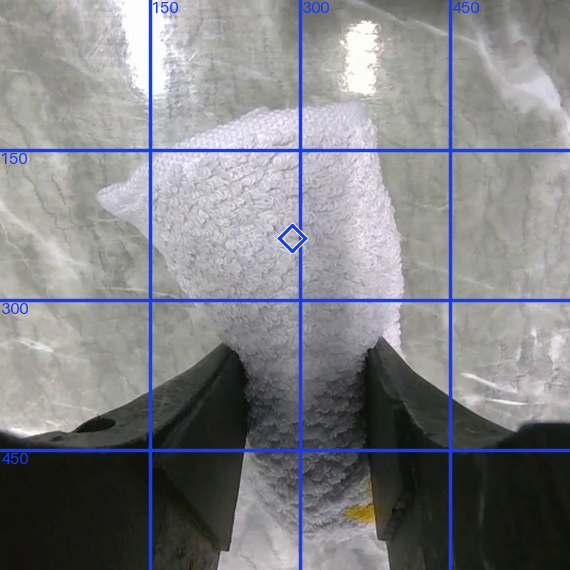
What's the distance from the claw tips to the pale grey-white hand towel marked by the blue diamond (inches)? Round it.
2

